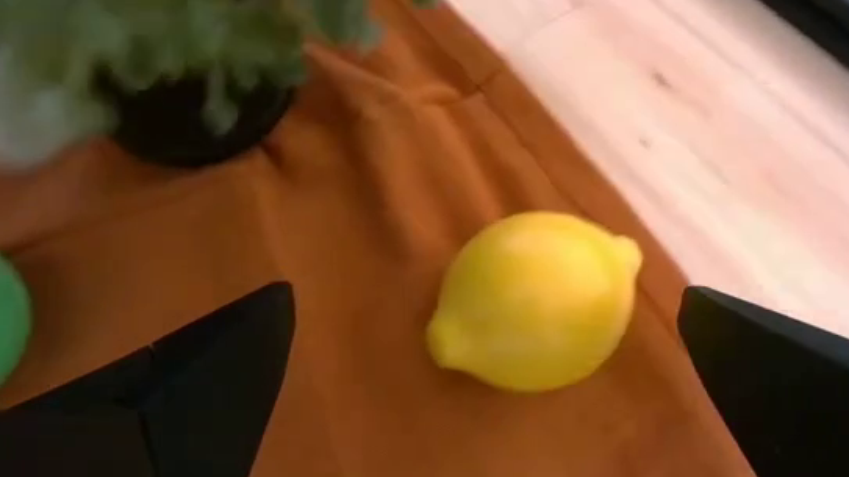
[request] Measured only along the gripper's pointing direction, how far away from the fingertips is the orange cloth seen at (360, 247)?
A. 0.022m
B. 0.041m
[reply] B
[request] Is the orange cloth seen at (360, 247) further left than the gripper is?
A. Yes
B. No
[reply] A
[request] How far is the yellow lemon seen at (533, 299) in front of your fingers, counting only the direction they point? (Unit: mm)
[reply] 8mm
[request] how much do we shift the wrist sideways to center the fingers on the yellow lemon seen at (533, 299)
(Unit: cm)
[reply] right: 1.3cm
